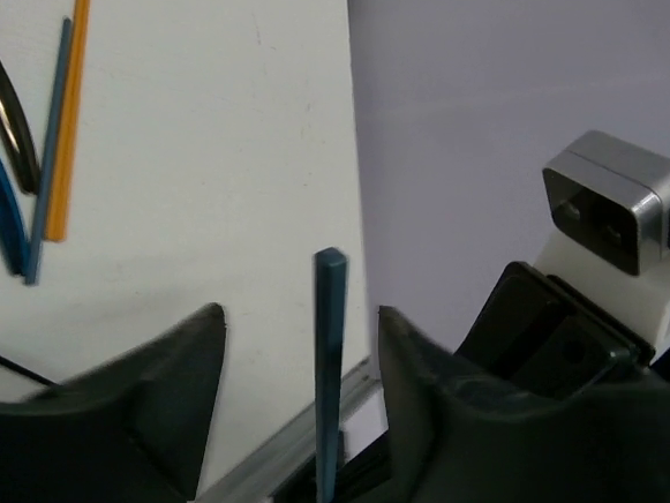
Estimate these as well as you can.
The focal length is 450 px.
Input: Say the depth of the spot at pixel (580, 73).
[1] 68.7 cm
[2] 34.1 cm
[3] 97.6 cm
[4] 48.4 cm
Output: 1
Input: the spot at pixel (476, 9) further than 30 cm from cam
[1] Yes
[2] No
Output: 1
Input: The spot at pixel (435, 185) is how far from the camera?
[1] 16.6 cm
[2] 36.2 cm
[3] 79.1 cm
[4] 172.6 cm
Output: 3
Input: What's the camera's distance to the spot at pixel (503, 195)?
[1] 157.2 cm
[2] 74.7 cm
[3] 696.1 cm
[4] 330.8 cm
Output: 2
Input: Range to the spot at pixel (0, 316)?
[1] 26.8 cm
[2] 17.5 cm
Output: 1
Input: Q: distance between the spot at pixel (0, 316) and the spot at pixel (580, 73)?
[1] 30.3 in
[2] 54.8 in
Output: 1
